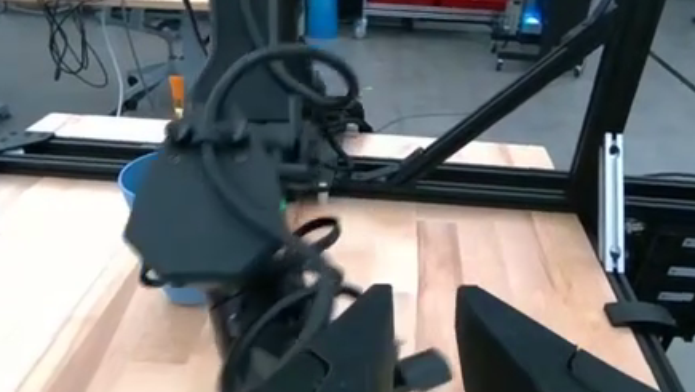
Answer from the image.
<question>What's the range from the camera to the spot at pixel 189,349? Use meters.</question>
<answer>0.426 meters</answer>
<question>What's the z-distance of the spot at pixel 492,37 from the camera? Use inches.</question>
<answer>154.8 inches</answer>
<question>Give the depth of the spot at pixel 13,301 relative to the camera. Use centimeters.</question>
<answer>47.1 centimeters</answer>
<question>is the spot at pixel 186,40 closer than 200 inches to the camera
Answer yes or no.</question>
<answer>yes</answer>
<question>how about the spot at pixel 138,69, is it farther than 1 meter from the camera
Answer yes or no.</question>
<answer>yes</answer>
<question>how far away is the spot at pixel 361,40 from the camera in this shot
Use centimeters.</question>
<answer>418.6 centimeters</answer>
